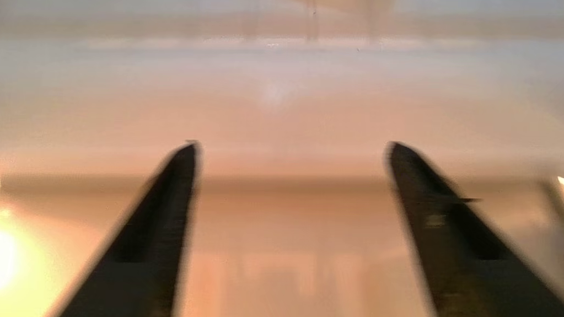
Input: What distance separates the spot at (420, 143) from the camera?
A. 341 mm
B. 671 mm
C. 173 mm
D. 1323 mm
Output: C
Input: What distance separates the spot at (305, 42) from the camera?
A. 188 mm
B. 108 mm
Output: A
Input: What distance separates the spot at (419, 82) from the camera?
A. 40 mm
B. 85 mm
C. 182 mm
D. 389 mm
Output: C
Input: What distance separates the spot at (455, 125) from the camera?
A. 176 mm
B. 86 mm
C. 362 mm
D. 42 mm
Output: A
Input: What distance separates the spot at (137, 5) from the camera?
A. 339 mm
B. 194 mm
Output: B
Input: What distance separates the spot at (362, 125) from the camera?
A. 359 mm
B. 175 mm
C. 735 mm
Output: B
